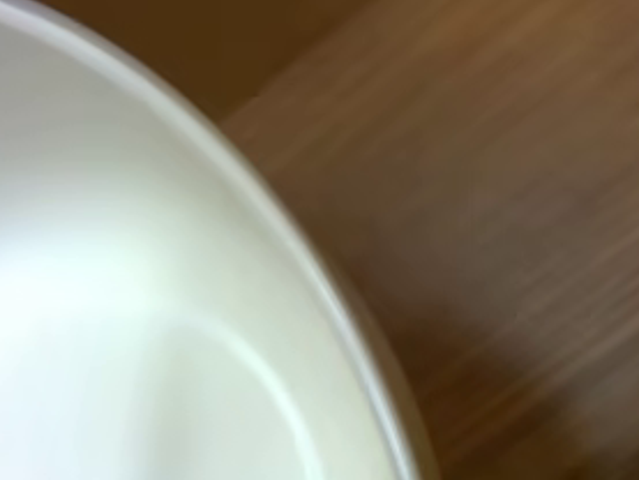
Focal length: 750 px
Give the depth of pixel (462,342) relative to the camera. About 26.8 centimetres
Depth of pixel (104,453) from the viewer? About 15.3 centimetres
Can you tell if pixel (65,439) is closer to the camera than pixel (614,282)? Yep
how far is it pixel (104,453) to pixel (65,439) About 0.9 centimetres
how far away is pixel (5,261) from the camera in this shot About 15.6 centimetres
